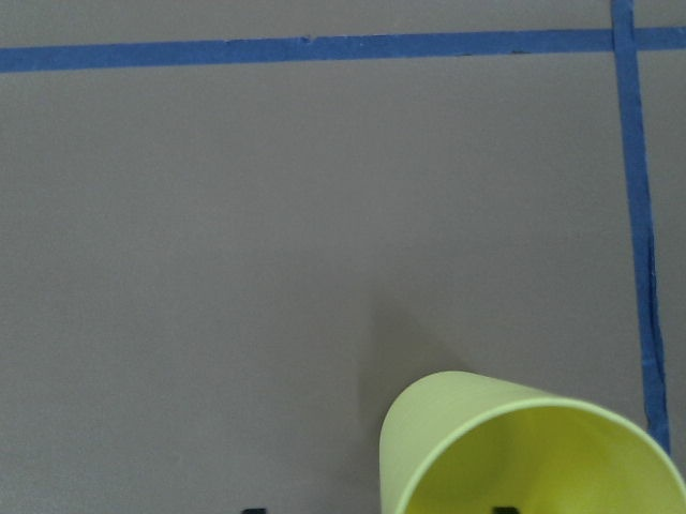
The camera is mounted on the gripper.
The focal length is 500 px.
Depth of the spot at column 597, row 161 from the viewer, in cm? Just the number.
21
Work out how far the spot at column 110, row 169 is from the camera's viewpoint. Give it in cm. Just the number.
19
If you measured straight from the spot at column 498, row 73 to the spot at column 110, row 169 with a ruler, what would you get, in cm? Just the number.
16
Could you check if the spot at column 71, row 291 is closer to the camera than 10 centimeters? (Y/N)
N.
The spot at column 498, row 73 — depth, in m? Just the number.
0.21
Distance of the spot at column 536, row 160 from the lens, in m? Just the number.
0.20
